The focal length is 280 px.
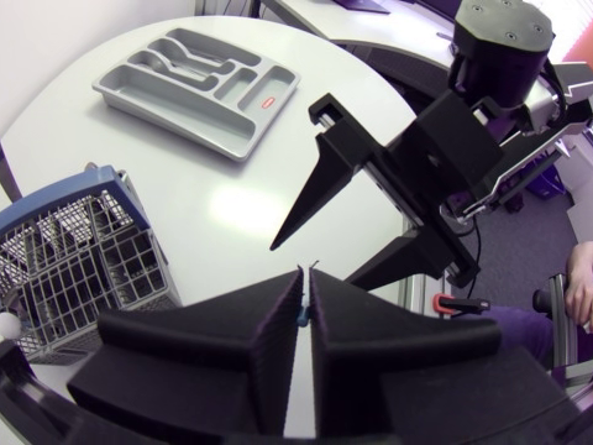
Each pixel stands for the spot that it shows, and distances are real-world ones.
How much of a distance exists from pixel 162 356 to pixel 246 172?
0.425m

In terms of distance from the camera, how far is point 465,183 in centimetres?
10.9

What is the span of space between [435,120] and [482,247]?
1.814m

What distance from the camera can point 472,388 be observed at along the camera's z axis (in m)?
0.031

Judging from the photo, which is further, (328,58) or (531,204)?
(531,204)

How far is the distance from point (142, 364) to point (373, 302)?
0.180 ft

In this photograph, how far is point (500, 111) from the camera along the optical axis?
0.101 m

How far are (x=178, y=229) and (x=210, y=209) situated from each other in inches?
2.26

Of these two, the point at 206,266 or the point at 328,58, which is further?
the point at 328,58

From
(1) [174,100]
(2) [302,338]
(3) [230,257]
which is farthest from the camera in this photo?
(1) [174,100]

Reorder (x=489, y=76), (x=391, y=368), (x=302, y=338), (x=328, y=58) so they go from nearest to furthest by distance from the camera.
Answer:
1. (x=391, y=368)
2. (x=489, y=76)
3. (x=302, y=338)
4. (x=328, y=58)

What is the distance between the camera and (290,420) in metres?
0.296

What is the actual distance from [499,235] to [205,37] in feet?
6.730

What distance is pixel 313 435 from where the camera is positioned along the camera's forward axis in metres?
0.290

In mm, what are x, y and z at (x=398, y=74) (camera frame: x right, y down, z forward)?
(746, -1084, 1761)

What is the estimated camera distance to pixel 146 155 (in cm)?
41.5

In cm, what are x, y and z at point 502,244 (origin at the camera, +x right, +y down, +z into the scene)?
(143.6, 18.1, 158.2)

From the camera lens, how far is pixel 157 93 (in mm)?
462

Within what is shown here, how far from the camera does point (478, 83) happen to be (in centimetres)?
12.0

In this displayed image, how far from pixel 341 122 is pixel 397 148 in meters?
0.038

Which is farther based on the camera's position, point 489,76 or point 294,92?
point 294,92

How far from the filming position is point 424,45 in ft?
3.296

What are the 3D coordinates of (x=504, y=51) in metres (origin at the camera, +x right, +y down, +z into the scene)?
(0.103, -0.083, 0.090)
